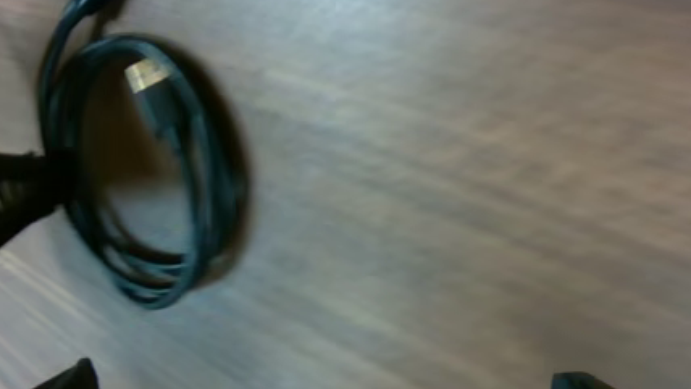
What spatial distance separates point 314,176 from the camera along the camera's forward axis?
0.180 meters

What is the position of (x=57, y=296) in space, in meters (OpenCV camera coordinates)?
(-0.160, 0.057, 0.284)

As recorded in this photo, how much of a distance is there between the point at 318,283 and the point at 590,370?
0.301ft

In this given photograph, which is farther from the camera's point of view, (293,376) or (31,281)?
(31,281)

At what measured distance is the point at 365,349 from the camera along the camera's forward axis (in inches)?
7.44

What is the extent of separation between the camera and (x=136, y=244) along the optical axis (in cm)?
23.7

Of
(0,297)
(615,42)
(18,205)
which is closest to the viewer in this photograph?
(615,42)

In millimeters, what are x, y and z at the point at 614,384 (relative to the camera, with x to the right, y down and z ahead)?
(77, 54, 149)

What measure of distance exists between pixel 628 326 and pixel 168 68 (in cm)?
17.2

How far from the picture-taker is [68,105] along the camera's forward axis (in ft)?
0.756

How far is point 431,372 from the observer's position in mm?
178

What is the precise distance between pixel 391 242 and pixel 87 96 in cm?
15.1

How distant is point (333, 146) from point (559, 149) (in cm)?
6.9

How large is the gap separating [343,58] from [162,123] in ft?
0.255

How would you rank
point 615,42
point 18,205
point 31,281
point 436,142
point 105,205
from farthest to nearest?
point 31,281 → point 105,205 → point 18,205 → point 436,142 → point 615,42

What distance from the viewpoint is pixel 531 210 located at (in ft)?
0.485

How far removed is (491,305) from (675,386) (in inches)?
2.03

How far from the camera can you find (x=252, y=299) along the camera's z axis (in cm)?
21.0

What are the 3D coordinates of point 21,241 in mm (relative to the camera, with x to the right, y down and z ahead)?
(-183, 27, 288)

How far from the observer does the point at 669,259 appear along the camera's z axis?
134 millimetres

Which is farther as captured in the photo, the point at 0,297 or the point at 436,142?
the point at 0,297

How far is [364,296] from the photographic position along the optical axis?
0.183m

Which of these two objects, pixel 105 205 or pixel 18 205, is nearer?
pixel 18 205
